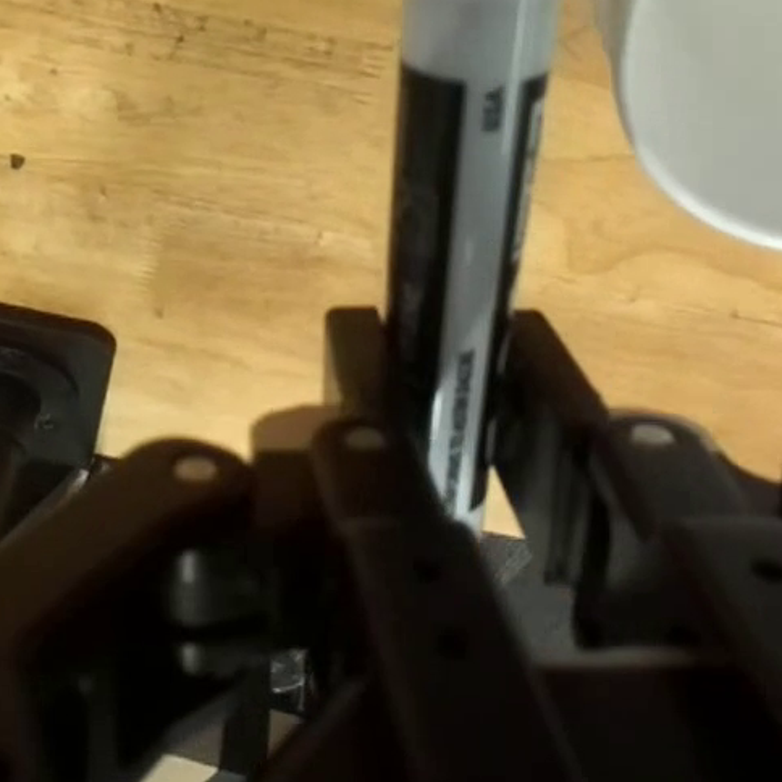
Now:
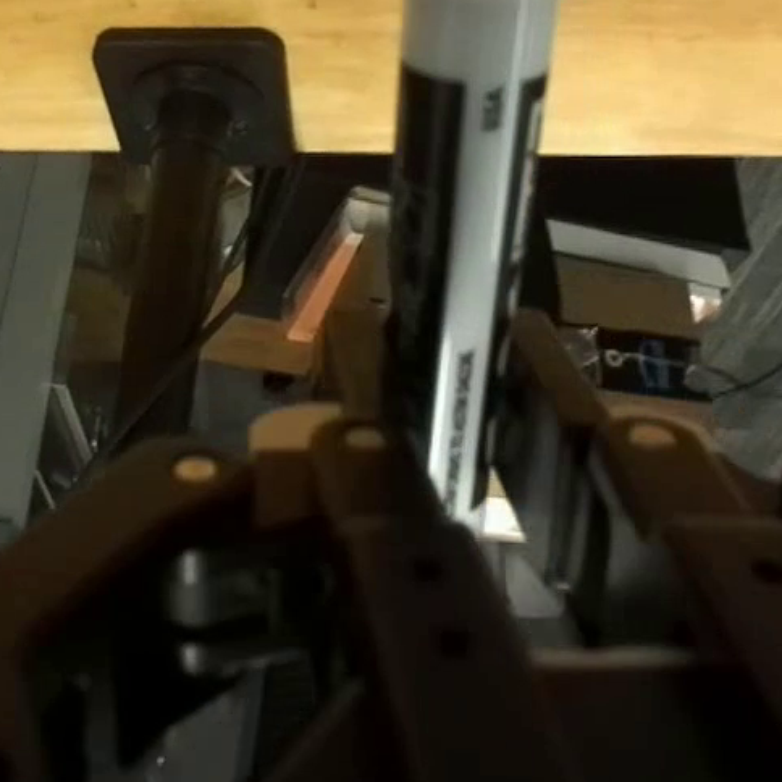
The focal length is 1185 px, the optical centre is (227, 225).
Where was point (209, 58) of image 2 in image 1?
[32, 344]
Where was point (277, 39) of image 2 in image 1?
[110, 338]
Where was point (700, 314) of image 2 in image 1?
hidden
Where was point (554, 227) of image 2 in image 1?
hidden
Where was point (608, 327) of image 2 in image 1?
hidden
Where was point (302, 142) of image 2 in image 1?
[105, 446]
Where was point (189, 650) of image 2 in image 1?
on the gripper
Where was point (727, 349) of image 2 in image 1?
hidden
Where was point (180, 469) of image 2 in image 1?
on the gripper
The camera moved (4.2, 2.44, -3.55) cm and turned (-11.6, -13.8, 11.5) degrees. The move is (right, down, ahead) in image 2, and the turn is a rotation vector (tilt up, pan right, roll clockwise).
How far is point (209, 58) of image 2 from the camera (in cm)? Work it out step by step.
Match in image 1: (32, 344)
Lens distortion: small
With the camera's turn undone = (32, 344) rotated by (11.6, 13.8, -11.5) degrees = (322, 111)
Disparity in x = 322 − 209 = 113 px
Pixels from centre = 322 − 227 = 95 px
Depth = (focal length × move right − pixels from centre × move ahead) ÷ disparity = (1185 × 4.2 − 95 × (-3.55)) ÷ 113 = (4977 − (-337.25)) ÷ 113 = 5314.25 ÷ 113 = 47.0 cm
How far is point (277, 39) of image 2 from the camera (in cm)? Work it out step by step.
Match in image 1: (110, 338)
Lens distortion: small
With the camera's turn undone = (110, 338) rotated by (11.6, 13.8, -11.5) degrees = (397, 90)
Disparity in x = 397 − 277 = 120 px
Pixels from centre = 397 − 227 = 170 px
Depth = (focal length × move right − pixels from centre × move ahead) ÷ disparity = (1185 × 4.2 − 170 × (-3.55)) ÷ 120 = (4977 − (-603.5)) ÷ 120 = 5580.5 ÷ 120 = 46.5 cm
